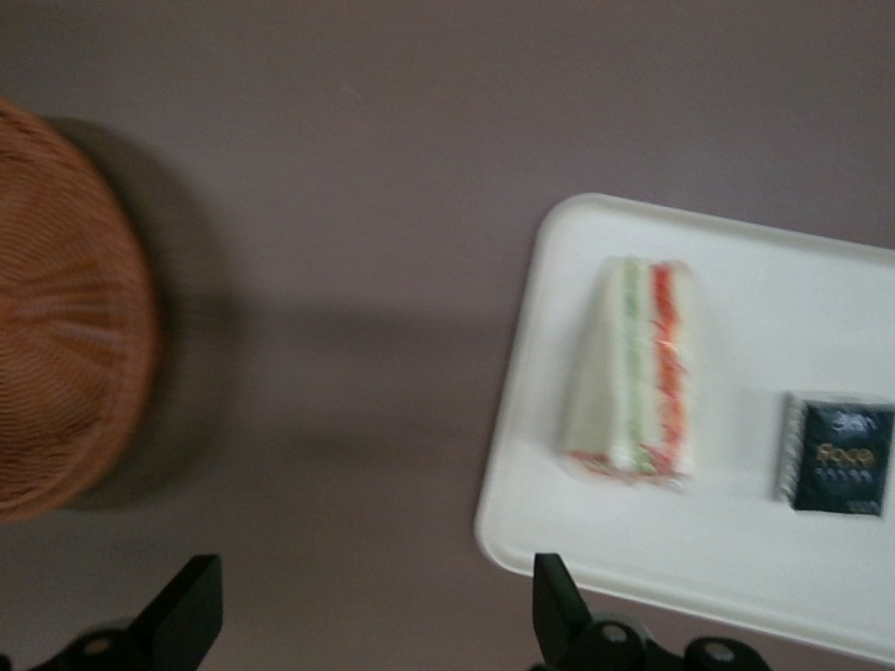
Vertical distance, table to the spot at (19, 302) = 0.6 in
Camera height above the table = 14.8 in
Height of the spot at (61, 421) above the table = 0.6 in
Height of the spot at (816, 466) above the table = 0.8 in
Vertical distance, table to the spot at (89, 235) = 0.8 in
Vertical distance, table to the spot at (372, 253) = 0.0 in
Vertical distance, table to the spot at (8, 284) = 0.6 in
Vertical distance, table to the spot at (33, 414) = 0.6 in
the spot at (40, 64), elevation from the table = 0.0 in
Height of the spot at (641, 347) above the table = 0.6 in
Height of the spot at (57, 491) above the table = 2.1 in
